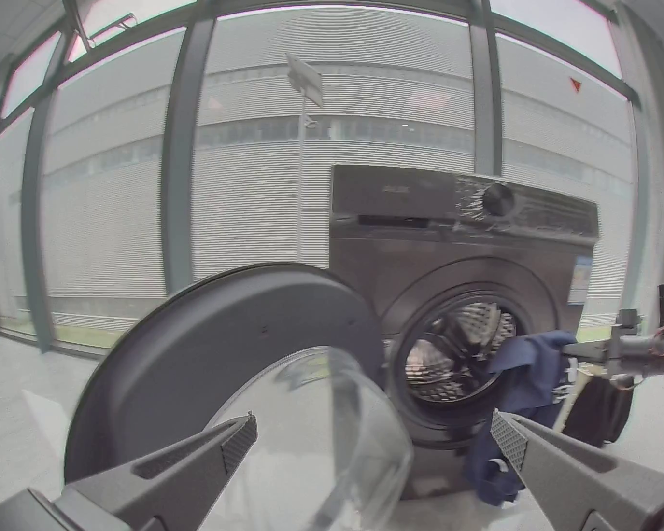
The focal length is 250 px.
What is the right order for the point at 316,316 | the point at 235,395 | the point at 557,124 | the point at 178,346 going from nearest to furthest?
the point at 178,346, the point at 235,395, the point at 316,316, the point at 557,124

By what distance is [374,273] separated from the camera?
0.42 meters

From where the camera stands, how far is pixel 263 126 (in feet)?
3.63

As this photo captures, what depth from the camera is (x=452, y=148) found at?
105.0 cm

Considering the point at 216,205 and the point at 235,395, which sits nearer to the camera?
the point at 235,395

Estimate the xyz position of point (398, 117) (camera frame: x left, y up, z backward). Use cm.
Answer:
(-29.2, 70.8, -107.1)

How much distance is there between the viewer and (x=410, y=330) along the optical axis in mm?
432

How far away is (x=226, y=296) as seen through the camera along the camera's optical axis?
0.588 ft

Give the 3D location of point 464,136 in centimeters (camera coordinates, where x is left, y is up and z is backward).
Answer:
(-60.3, 63.1, -102.4)

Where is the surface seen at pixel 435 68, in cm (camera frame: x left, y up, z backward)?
(-46.4, 98.4, -99.1)

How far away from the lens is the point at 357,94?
108.0cm

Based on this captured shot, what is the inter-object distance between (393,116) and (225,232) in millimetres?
949

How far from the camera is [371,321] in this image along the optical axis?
0.34 m

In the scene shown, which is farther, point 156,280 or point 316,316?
point 156,280

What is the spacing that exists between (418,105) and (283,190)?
0.75 metres

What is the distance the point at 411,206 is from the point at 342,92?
1018mm

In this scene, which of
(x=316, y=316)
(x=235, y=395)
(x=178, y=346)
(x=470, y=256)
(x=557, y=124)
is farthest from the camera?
(x=557, y=124)

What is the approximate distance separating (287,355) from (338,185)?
0.911 ft

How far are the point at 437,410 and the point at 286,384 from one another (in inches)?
18.39

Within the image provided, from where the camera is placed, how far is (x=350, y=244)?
0.41 meters

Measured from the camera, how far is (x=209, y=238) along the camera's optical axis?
115.3 centimetres

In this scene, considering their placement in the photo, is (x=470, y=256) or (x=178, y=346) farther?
(x=470, y=256)

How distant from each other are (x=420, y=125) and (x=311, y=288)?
1.16m
